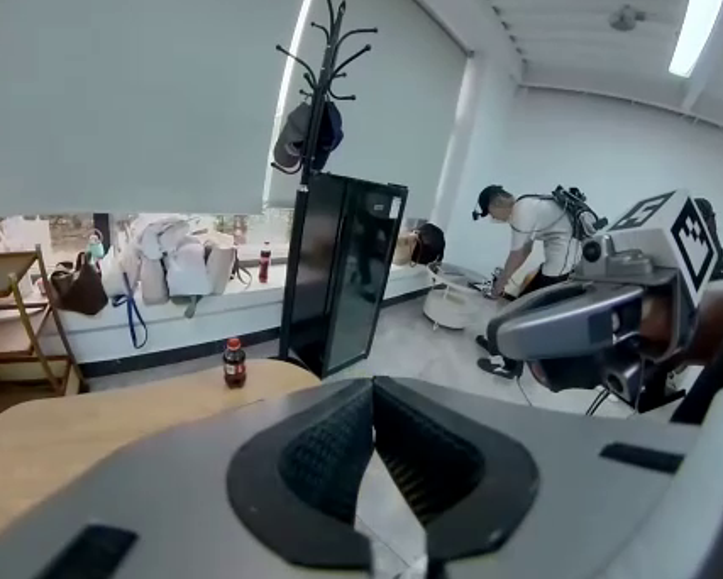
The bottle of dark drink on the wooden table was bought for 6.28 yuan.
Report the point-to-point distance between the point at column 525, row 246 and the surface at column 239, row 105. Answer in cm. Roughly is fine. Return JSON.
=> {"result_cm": 182}
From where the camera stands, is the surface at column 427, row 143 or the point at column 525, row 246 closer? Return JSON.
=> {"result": "point at column 525, row 246"}
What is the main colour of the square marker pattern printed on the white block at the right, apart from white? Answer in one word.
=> Black
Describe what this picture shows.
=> A wide-angle view of a bright room shows gripper parts in the foreground, a bottle of dark drink on a wooden table, a black coat stand, bags on a window ledge and someone in a cap leaning over in the background.
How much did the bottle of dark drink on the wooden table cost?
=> It cost 6.28 yuan.
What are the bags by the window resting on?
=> They are resting on a white window ledge.
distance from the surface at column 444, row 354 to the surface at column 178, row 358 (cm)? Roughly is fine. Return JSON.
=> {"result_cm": 168}
